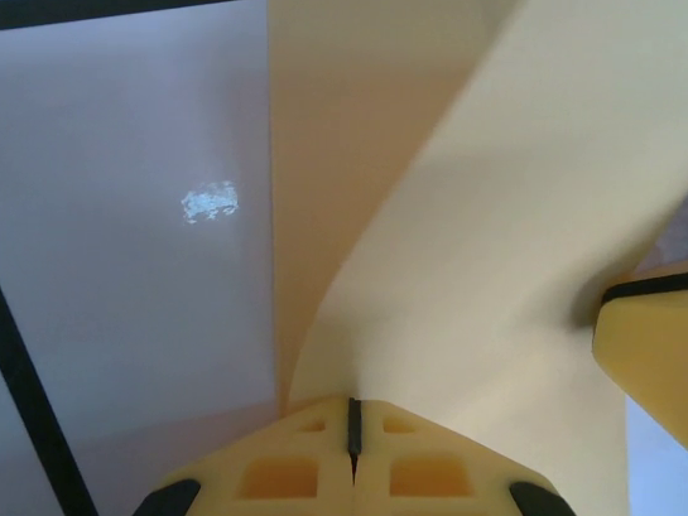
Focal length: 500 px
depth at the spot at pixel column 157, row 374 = 0.079 metres
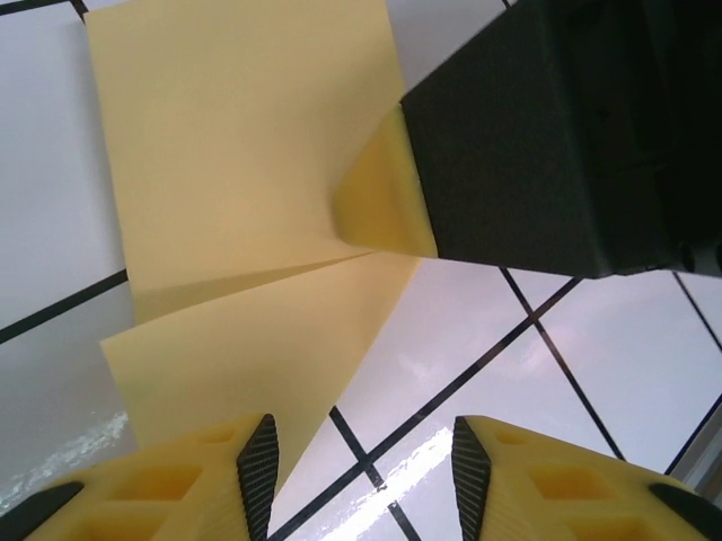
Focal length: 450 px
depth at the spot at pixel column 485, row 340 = 0.191 metres
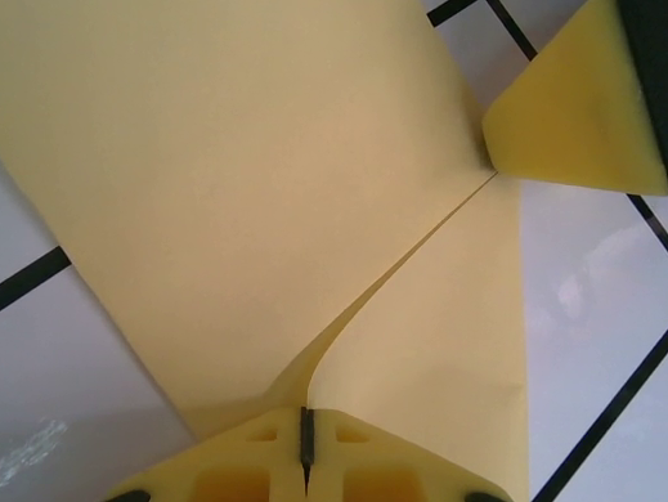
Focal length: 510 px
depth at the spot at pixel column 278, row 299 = 0.100 metres
